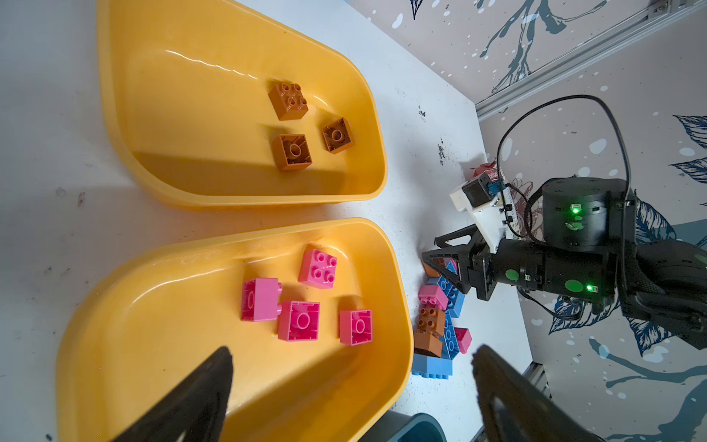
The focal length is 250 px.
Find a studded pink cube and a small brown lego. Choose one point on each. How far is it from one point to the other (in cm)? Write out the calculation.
Studded pink cube: at (317, 272), depth ≈ 25.3 cm
Small brown lego: at (288, 100), depth ≈ 27.0 cm
Difference in the image plane ≈ 17.5 cm
Depth difference = 27.0 - 25.3 = 1.7 cm
Straight-line distance = √(difference in the image plane² + depth difference²) = √(17.5² + 1.7²) = 17.6 cm
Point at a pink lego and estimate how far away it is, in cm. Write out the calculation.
Pixel: (354, 319)
Edges: (339, 328), (372, 327)
Apparent size = √((372 - 339)² + (328 - 327)²) = 33 px
Physical size ≈ 3.8 cm
Depth = focal length · physical size / apparent size = 250 · 3.8 / 33 = 28.8 cm
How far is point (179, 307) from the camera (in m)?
0.188
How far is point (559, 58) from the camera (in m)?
0.654
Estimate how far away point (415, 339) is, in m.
0.348
